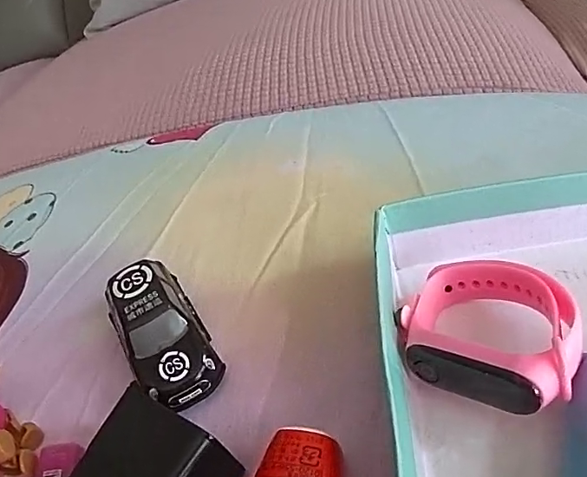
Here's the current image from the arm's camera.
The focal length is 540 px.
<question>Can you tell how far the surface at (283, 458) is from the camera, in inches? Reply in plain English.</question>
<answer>In camera coordinates, the surface at (283, 458) has a depth of 5.6 inches.</answer>
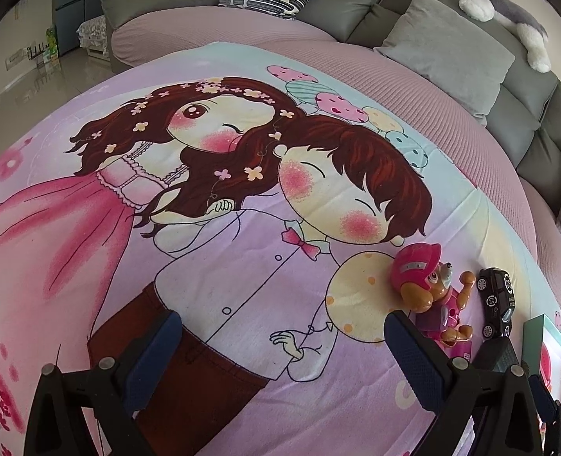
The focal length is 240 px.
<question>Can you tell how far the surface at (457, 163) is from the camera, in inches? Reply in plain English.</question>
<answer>In camera coordinates, the surface at (457, 163) has a depth of 11.0 inches.</answer>
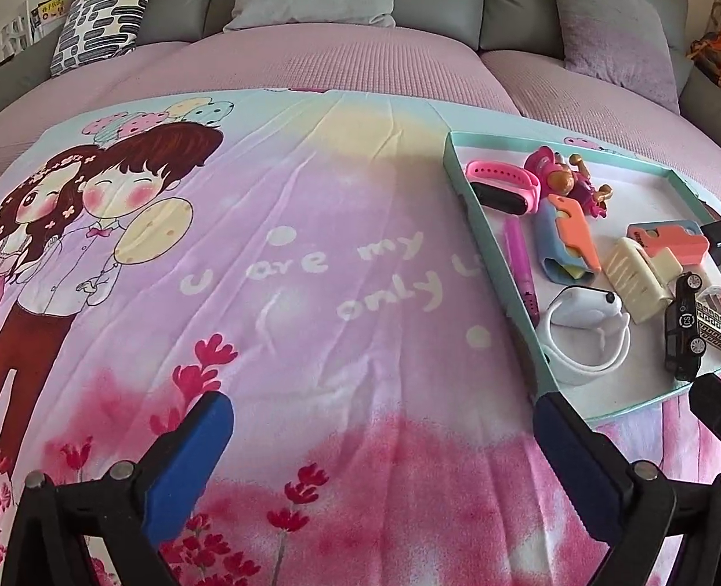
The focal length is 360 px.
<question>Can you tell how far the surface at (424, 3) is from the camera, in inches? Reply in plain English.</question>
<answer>In camera coordinates, the surface at (424, 3) has a depth of 26.4 inches.</answer>
